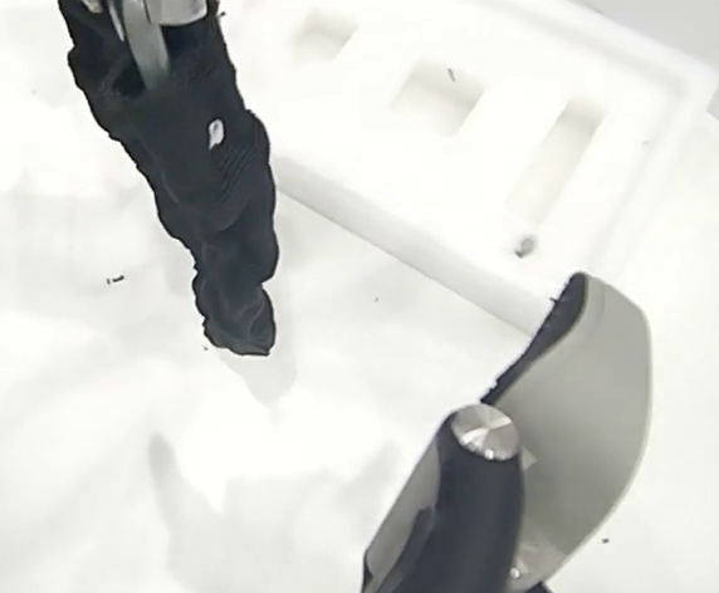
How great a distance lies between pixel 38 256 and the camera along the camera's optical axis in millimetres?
381

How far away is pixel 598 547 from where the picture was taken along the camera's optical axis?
37.2cm

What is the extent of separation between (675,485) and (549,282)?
0.431 ft

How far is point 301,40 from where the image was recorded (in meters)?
0.429

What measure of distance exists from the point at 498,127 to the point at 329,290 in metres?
0.152

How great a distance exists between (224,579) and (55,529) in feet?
0.341

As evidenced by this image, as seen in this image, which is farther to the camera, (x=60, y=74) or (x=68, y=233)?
(x=60, y=74)

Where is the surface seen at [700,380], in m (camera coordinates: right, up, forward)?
(0.194, -0.048, 0.410)

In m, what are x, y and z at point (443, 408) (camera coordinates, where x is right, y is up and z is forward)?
(0.046, -0.066, 0.385)

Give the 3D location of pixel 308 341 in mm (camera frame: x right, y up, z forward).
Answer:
(-34, -28, 388)

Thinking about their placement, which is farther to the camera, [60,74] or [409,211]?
[60,74]

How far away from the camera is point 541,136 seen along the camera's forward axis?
41.9cm

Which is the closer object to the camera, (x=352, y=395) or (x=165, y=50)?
(x=165, y=50)

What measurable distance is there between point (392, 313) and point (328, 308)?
0.040m

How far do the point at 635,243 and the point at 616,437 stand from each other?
1.072ft

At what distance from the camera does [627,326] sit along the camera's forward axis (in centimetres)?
10.1

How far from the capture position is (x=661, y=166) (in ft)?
1.363

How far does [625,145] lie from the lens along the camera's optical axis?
42.1cm

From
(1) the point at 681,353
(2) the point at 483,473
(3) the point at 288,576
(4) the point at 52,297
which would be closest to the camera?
(2) the point at 483,473

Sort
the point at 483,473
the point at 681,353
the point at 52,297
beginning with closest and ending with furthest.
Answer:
the point at 483,473 < the point at 52,297 < the point at 681,353

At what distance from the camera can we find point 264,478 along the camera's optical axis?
1.175 feet

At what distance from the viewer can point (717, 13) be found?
4.229 feet
